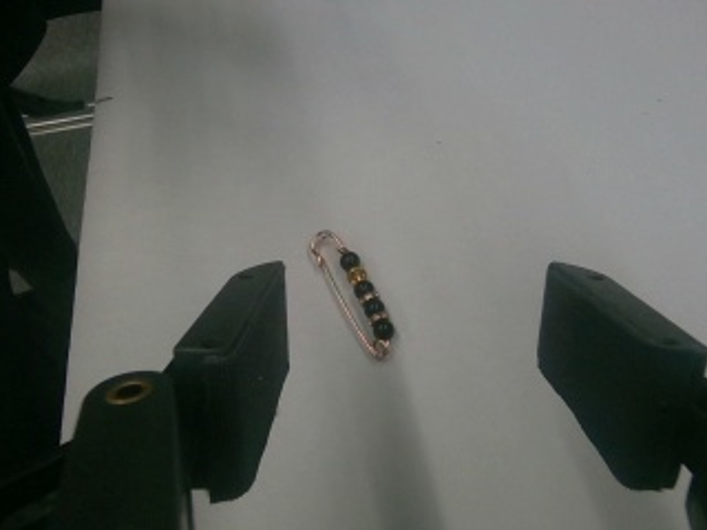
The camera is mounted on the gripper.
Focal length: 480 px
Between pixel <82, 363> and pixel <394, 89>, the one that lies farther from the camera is pixel <394, 89>.
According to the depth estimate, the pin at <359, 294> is 6.9 inches from the camera.
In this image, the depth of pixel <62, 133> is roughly 46.9 inches.
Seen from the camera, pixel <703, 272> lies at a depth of 7.0 inches.
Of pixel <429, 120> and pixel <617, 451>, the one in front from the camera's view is pixel <617, 451>.
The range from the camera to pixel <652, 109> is 8.8 inches.
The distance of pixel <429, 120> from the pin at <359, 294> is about 3.9 inches.
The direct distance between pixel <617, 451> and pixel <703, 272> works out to 5.6 inches.
